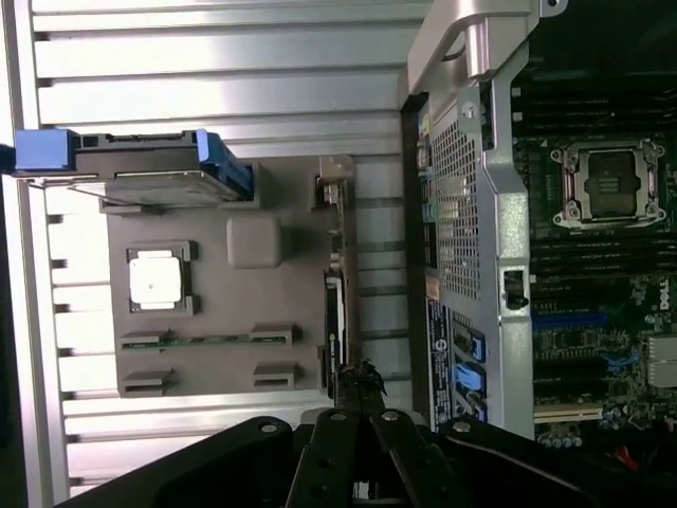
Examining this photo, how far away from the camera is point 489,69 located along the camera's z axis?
0.210m

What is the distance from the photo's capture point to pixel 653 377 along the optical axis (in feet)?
1.186

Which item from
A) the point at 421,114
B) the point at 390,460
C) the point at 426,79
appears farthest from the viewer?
the point at 421,114

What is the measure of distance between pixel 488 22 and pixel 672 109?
0.854 ft

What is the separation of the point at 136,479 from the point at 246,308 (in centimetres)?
29.4

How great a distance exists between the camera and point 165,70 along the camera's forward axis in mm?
366

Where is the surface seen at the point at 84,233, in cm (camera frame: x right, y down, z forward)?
(-22.7, -2.3, 36.9)

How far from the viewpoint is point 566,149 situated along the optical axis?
1.161 ft

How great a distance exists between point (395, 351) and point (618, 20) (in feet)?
0.947

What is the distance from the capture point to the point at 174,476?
0.265 feet

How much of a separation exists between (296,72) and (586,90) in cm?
25.2

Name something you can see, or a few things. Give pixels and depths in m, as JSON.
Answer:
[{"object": "card", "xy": [336, 307], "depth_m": 0.295}, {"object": "tray", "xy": [222, 307], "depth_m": 0.369}]

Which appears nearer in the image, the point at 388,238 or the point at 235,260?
the point at 235,260

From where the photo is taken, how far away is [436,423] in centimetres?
36.5

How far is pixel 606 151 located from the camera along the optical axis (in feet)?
1.166

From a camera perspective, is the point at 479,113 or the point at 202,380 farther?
the point at 202,380

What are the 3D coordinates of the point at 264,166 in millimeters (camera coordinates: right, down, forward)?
(-64, -81, 366)

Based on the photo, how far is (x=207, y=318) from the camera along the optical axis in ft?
1.210
